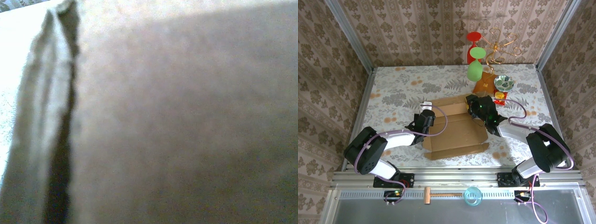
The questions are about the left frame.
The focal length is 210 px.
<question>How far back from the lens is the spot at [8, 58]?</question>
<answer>34.1 centimetres</answer>
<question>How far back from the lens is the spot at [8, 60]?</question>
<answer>33.7 centimetres</answer>
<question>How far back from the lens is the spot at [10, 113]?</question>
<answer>26.3 centimetres</answer>
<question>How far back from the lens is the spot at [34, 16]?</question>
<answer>40.7 centimetres</answer>
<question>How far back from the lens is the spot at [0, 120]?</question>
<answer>26.0 centimetres</answer>
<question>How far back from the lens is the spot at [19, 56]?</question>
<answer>33.5 centimetres</answer>
